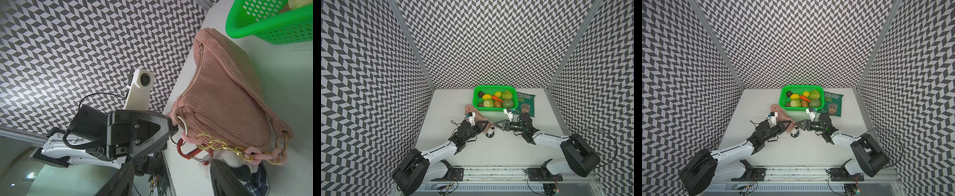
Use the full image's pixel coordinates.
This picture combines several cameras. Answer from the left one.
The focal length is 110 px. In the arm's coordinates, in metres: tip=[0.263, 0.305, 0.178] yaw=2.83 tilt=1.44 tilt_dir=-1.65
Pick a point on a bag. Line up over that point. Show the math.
Bag: at (225, 105)
Going straight down, the gripper lands at: (257, 187)
Error right in the image ≈ 0.039 m (measured parallel to the ground, though from here the point appears left of the landing spot)
Error up in the image ≈ 0.076 m
Image right, in the arm's axes = (cos(yaw), sin(yaw)) = (cos(2.83), sin(2.83)) = (-0.952, 0.307)
Image up, in the arm's axes = (-sin(yaw), cos(yaw)) = (-0.307, -0.952)
Move = error right · image right + error up · image up = 0.039 · (-0.952, 0.307) + 0.076 · (-0.307, -0.952) = (-0.060, -0.060) m
Goal = tip + move = (0.263, 0.305) + (-0.060, -0.060) = (0.203, 0.245) m
Length of the move = √((-0.060)² + (-0.060)²) = 0.085 m
Lined up to begin with (within 0.02 m)? 0.085 ≥ 0.02, so no
